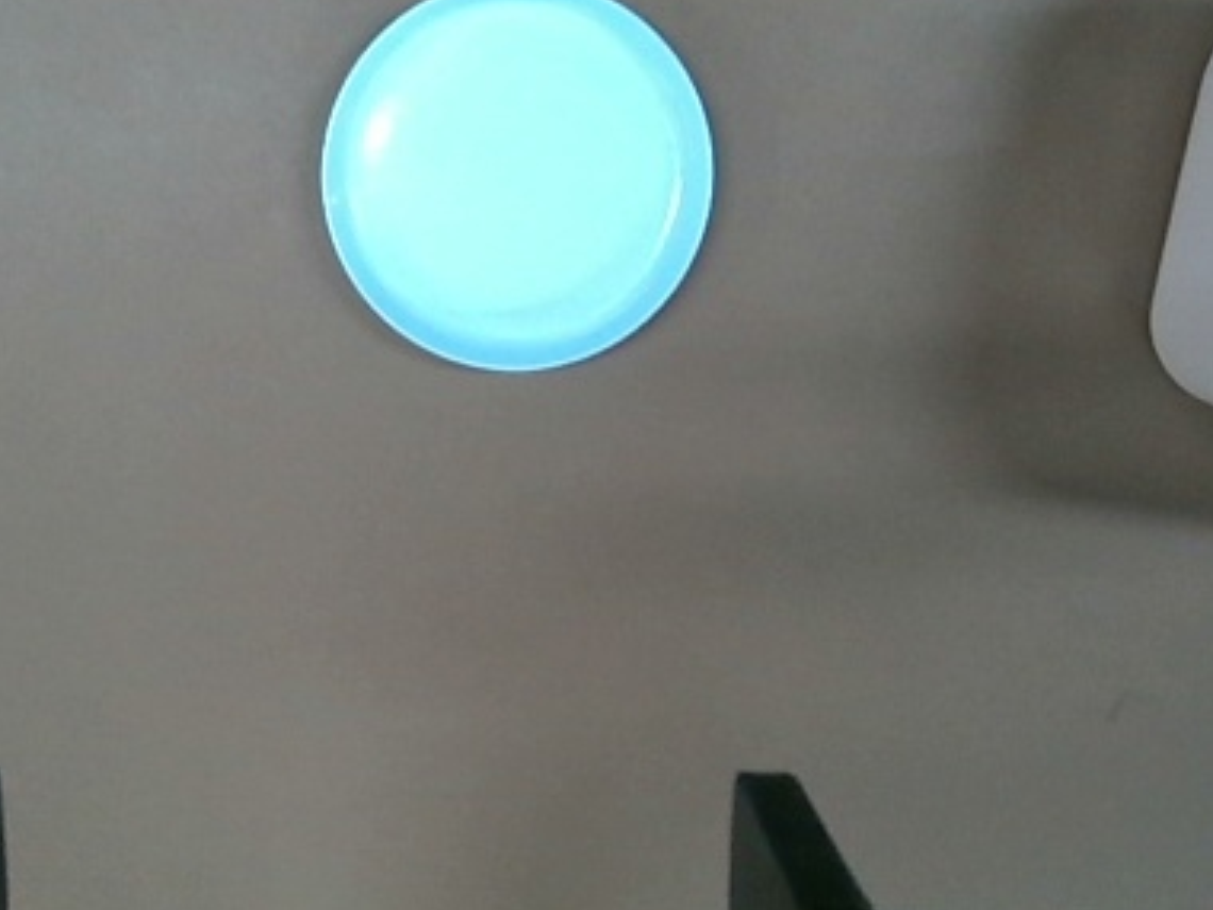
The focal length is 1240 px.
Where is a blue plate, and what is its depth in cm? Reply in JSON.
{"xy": [515, 154], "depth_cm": 59.8}
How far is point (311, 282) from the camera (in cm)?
61.8
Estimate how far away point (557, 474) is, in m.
0.627
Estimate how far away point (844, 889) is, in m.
0.123
